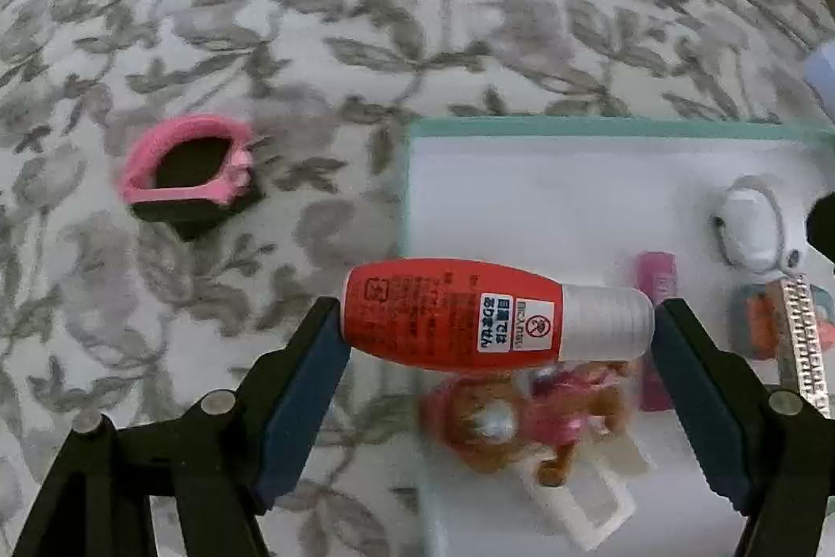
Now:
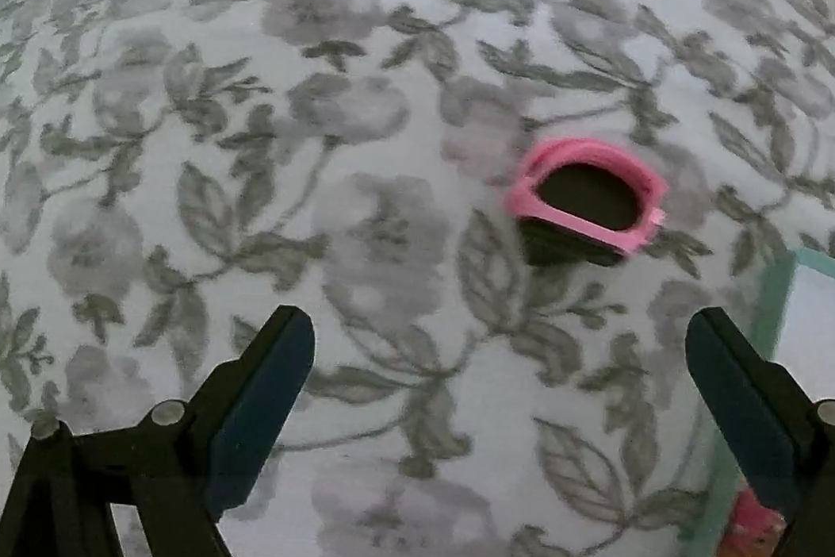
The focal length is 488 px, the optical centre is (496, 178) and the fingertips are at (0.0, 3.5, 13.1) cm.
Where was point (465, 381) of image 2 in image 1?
[171, 357]
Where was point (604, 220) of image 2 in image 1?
[193, 181]
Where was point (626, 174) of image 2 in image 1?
[212, 133]
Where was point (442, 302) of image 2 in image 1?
[138, 300]
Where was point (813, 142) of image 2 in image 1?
[444, 17]
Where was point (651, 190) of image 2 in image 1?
[232, 138]
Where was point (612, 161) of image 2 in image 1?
[196, 129]
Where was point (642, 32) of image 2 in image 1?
out of view
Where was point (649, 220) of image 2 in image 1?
[230, 165]
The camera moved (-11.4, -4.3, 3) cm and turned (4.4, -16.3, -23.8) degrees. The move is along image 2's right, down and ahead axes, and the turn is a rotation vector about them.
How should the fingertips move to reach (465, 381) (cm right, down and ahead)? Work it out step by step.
Match in image 1: (171, 357)
Lens distortion: too large to triangulate
Depth by eye ~ 19.5 cm
Right of the camera ~ -1.4 cm
Down from the camera ~ 8.7 cm
From the fingertips = (right, down, depth) - fingertips = (-1.4, 8.7, 19.5) - (0.0, 3.5, 13.1) = (-1.4, 5.2, 6.4) cm
If I closed now, would that point be between the fingertips? no
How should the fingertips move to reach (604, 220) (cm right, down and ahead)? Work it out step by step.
Match in image 1: (193, 181)
Lens distortion: too large to triangulate
Depth by eye ~ 20.2 cm
Right of the camera = (x - centre x) * depth / focal length = (604 - 496) * 20.2 / 488 = 4.5 cm
Down from the camera = (y - centre y) * depth / focal length = (220 - 178) * 20.2 / 488 = 1.7 cm
From the fingertips = (right, down, depth) - fingertips = (4.5, 1.7, 20.2) - (0.0, 3.5, 13.1) = (4.5, -1.8, 7.1) cm
If I closed now, would that point be between the fingertips? no
